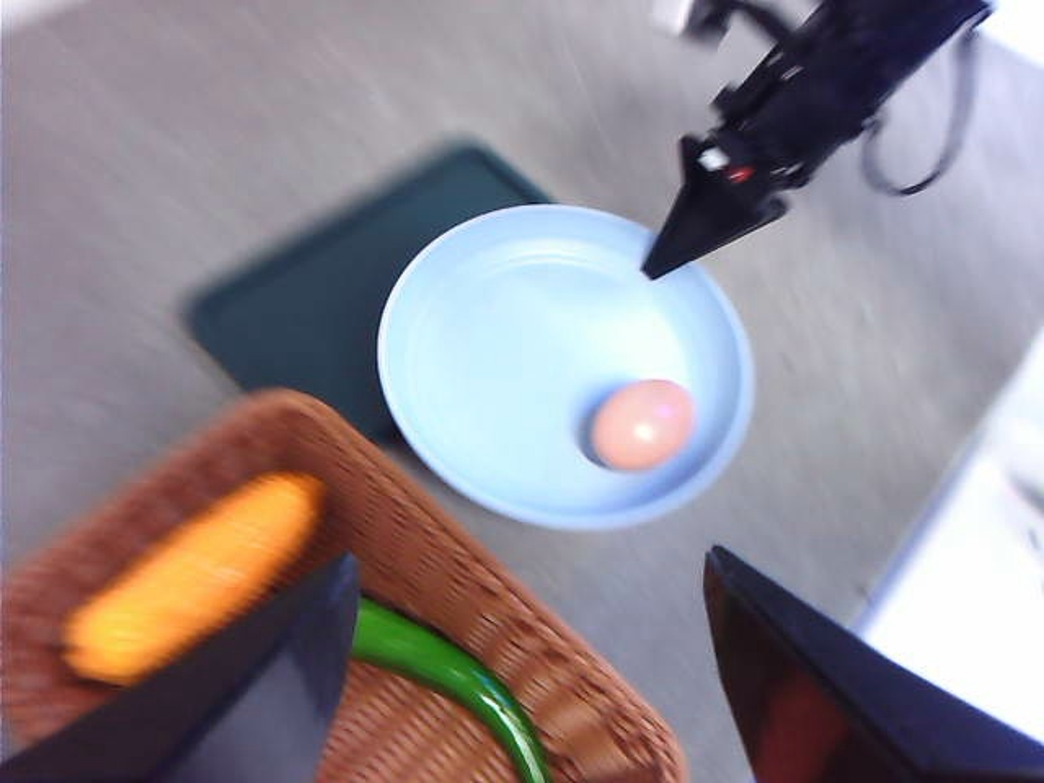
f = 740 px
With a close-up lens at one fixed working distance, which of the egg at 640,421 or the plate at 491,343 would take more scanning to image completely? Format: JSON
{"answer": "the plate"}
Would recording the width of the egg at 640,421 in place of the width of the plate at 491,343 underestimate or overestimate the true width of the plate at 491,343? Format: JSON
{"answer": "underestimate"}
